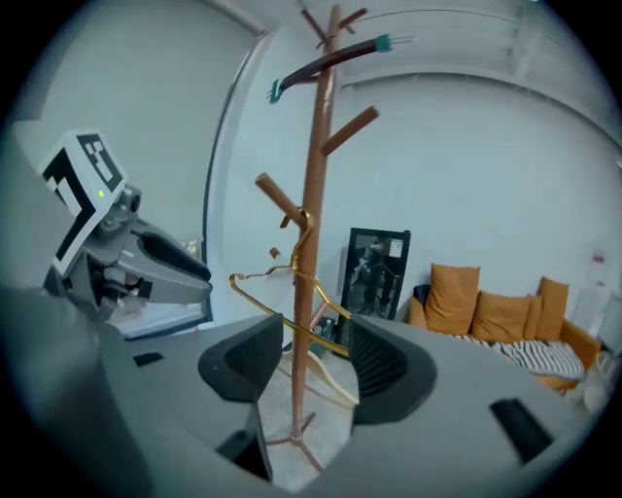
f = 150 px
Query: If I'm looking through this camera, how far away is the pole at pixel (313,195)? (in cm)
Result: Roughly 21.2 cm from the viewpoint.
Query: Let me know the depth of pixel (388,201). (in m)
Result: Its depth is about 1.156 m.
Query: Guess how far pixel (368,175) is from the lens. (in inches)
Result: Somewhere near 48.7 in.
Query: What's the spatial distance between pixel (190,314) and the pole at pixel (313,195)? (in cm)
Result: It comes to 109.3 cm.
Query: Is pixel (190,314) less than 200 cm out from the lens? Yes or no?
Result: yes
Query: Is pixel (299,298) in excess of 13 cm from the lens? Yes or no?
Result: yes
